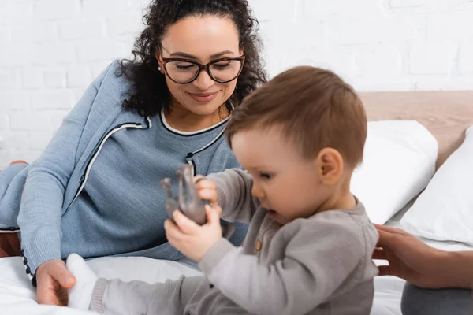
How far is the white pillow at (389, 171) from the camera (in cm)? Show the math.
Edge pixels: (385, 120), (385, 223)
Physical size ≈ 29.0 cm
Size in pixels = 223 - 120 = 103 px
Focal length ≈ 500 px
Depth = focal length · physical size / size in pixels = 500 · 29.0 / 103 = 140.8 cm
